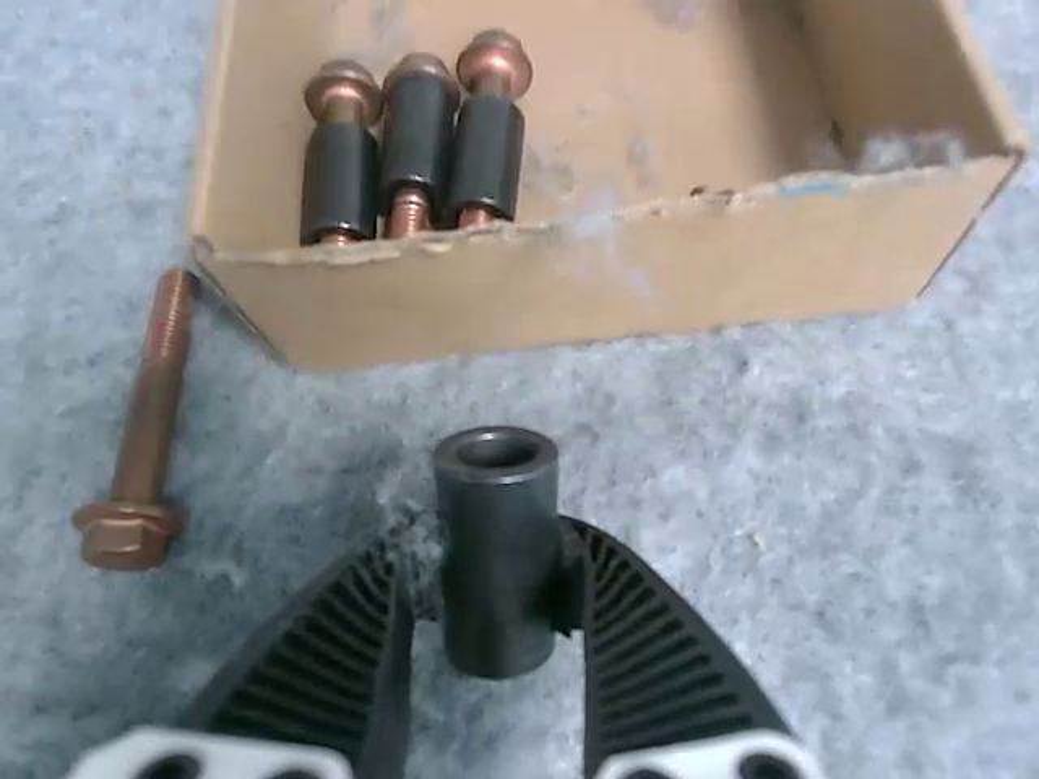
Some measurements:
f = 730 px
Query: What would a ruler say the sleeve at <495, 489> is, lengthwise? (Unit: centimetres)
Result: 3.9cm
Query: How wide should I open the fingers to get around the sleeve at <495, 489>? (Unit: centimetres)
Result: 1.8cm
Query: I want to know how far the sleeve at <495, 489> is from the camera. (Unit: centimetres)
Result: 10.1cm
